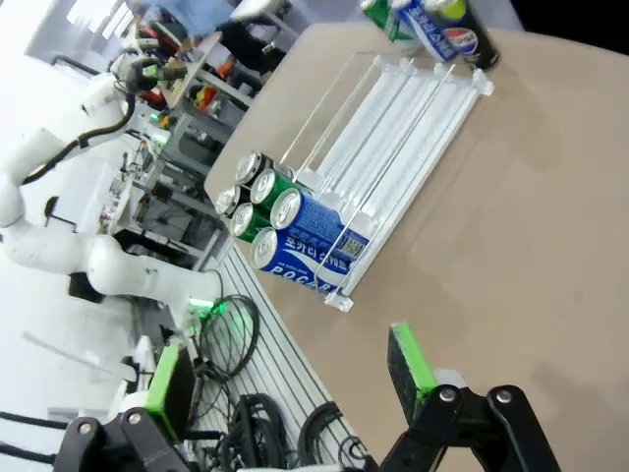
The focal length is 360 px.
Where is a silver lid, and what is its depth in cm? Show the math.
Pixel: (265, 243)
Opposite edges: (259, 267), (268, 228)
Size in pixels = √((268 - 259)² + (267 - 228)²) = 40 px
Actual size ≈ 5.0 cm
Depth = focal length · actual size / size in pixels = 360 · 5.0 / 40 = 45.0 cm
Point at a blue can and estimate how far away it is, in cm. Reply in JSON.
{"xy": [435, 39], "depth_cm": 46.6}
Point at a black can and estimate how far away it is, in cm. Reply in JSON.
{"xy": [466, 33], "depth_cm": 38.9}
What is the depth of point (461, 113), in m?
0.445
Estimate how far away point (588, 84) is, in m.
0.319
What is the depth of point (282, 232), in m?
0.415
